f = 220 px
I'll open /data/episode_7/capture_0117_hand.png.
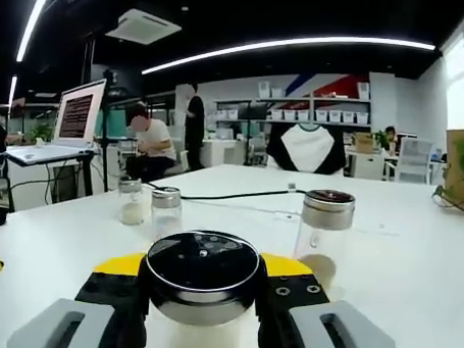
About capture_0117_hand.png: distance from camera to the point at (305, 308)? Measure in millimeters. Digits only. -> 59
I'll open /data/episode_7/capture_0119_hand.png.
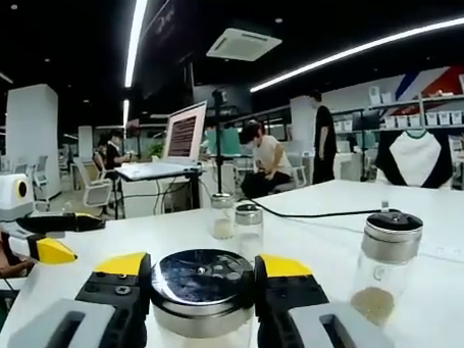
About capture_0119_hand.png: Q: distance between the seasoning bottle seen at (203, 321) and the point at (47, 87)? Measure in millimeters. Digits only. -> 4814
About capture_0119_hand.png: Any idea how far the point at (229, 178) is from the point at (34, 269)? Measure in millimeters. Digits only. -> 2131
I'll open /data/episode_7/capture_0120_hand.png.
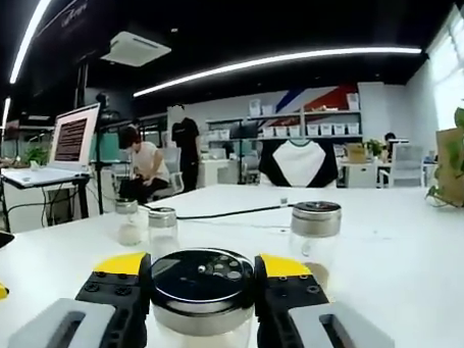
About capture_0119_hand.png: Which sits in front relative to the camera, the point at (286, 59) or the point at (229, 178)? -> point at (229, 178)
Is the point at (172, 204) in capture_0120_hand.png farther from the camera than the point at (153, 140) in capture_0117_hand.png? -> No.
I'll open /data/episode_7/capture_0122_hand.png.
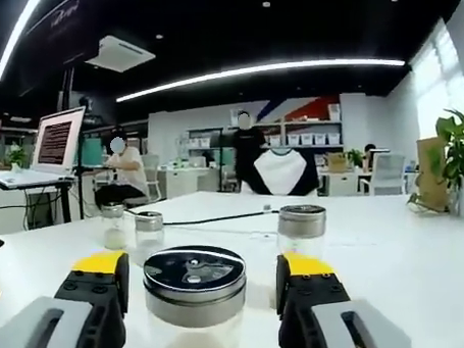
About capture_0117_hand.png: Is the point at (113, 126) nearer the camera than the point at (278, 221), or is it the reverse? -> point at (278, 221)
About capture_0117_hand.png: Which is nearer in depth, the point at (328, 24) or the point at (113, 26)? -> point at (113, 26)
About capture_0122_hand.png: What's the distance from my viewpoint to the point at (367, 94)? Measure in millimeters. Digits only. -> 3998
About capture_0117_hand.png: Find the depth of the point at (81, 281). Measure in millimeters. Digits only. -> 191
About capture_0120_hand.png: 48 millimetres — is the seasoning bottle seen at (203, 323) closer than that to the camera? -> No.
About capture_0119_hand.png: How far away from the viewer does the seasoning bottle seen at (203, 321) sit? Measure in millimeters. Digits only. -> 73
